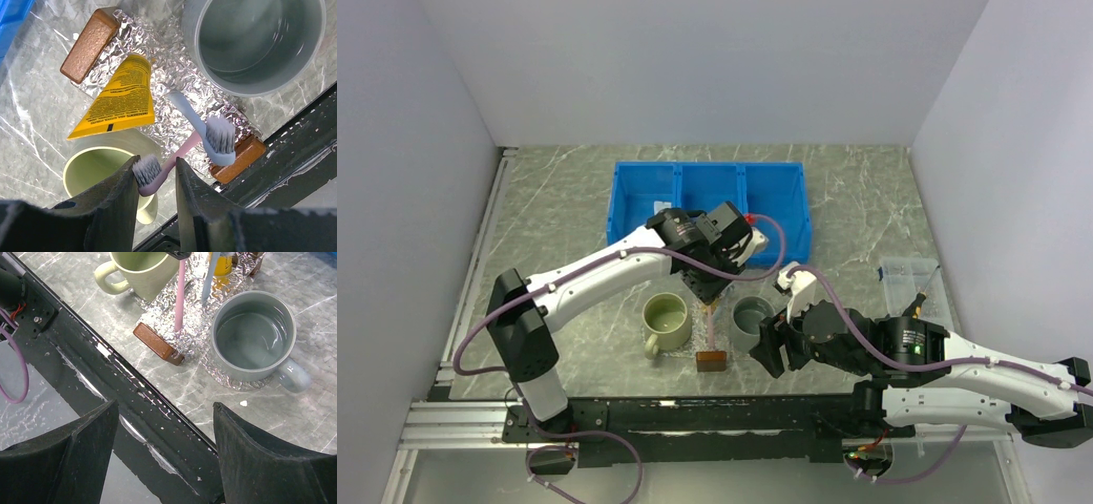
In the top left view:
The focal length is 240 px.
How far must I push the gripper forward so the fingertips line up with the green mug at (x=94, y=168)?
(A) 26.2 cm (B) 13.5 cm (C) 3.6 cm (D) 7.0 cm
(D) 7.0 cm
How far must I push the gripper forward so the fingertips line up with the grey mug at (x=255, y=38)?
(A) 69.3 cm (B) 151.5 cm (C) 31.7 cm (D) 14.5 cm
(D) 14.5 cm
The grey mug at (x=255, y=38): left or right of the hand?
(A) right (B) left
(A) right
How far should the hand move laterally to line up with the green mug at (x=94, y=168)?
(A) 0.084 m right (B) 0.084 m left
(B) 0.084 m left
